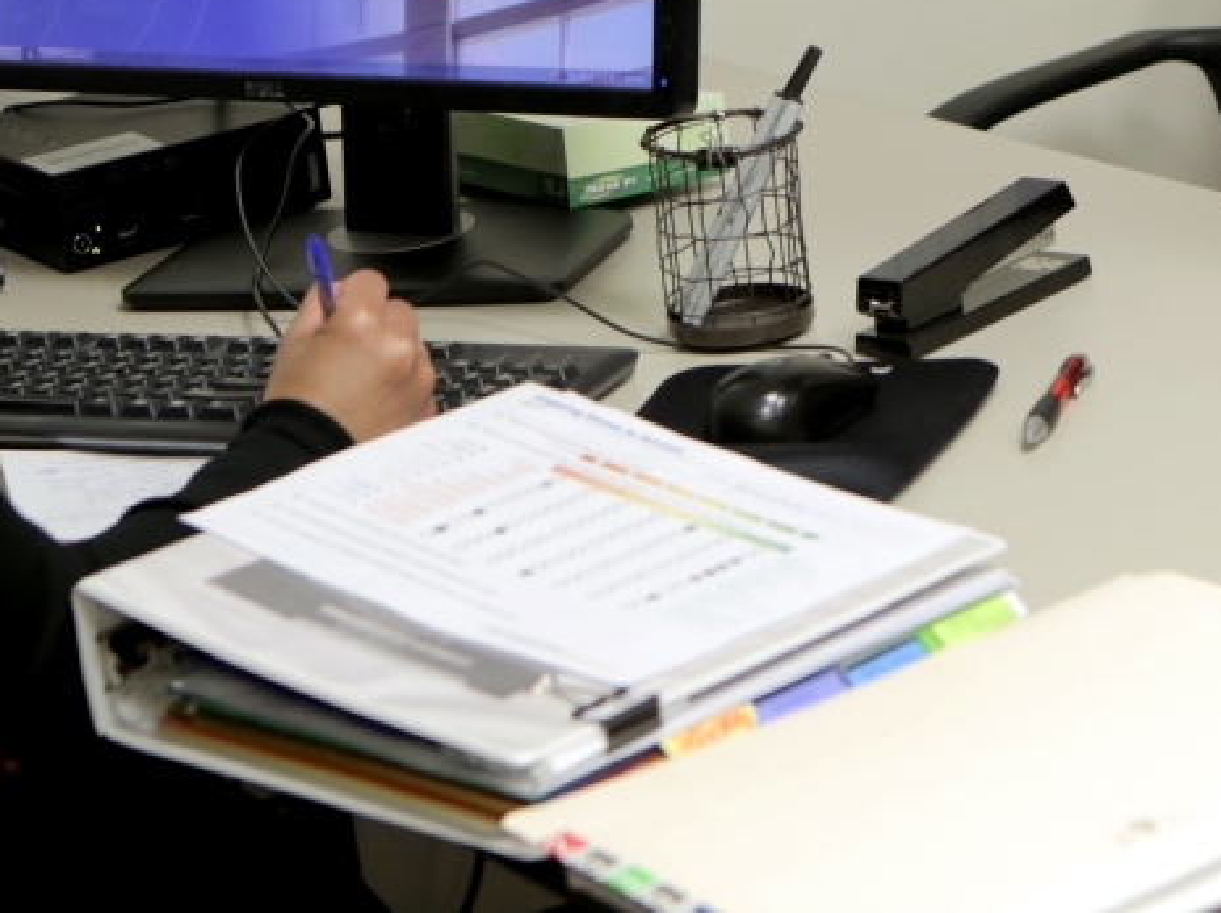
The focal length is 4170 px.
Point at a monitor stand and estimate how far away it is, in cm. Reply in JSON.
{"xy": [392, 232], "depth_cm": 225.7}
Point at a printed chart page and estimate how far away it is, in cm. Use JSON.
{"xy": [584, 539], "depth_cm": 166.7}
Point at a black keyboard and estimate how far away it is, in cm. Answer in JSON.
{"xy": [182, 384], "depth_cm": 201.9}
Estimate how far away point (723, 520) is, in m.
1.679
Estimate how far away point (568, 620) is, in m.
1.604
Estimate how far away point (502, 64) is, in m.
2.148
